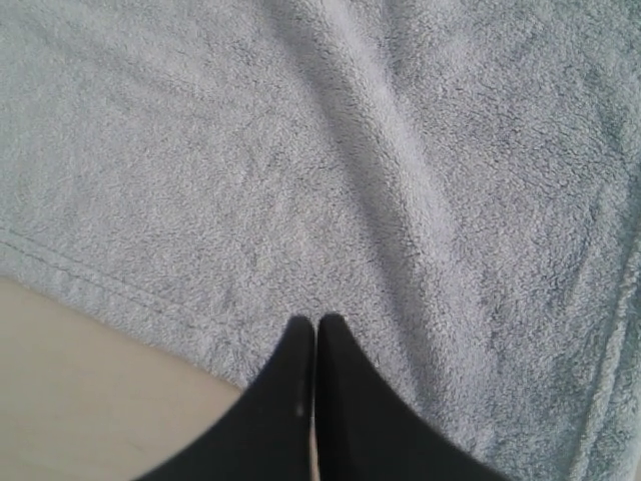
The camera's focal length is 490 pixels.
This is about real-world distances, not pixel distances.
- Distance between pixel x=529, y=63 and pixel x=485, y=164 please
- roughly 5.1 centimetres
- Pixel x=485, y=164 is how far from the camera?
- roughly 22.4 centimetres
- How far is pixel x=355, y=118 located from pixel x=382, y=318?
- roughly 9.6 centimetres
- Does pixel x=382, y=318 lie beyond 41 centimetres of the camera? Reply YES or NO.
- NO
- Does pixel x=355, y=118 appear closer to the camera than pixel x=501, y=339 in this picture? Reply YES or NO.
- NO
